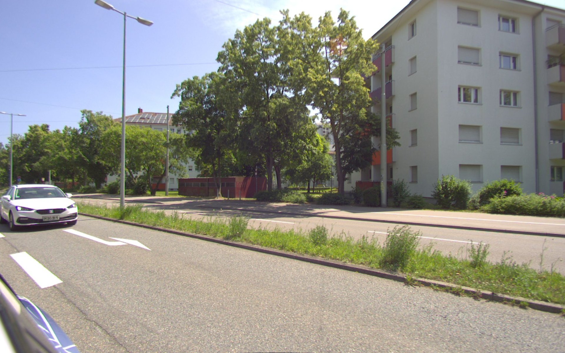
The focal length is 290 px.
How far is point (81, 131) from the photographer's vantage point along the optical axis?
47.5 m

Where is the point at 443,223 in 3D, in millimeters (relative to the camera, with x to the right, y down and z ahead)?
(6213, 1744, 11067)

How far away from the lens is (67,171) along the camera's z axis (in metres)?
53.9

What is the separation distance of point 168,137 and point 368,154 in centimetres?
2572

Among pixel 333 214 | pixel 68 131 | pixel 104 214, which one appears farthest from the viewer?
pixel 68 131

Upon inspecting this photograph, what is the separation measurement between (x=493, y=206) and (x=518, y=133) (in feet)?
36.7

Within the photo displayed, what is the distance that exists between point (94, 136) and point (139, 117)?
75.0ft

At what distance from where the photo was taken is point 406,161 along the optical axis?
74.0 feet

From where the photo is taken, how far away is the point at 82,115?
4750cm

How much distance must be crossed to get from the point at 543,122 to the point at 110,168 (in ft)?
179

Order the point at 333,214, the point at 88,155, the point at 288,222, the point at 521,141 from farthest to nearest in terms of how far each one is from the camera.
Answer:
the point at 88,155 > the point at 521,141 > the point at 333,214 > the point at 288,222

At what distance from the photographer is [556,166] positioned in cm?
2131

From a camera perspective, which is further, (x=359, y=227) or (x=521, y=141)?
(x=521, y=141)

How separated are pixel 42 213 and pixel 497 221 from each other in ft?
54.7

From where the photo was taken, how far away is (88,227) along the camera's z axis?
10.3m

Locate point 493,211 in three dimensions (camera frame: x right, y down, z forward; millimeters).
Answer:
(10103, 1620, 13793)

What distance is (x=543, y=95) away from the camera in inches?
832

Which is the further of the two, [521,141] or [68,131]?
[68,131]

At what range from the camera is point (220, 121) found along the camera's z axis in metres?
28.2

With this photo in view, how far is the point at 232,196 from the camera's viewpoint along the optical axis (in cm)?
3099

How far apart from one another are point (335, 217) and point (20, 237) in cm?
1136

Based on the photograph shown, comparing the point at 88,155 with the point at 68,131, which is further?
the point at 68,131

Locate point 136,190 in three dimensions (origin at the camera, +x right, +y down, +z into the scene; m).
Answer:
(-18.59, 1.89, 38.47)
